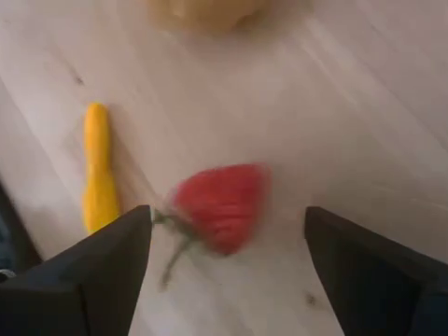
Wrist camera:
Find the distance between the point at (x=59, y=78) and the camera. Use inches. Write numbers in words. Six inches
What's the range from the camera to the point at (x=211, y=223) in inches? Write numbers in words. Four inches
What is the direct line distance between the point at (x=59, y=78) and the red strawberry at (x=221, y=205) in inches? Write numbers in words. Five inches
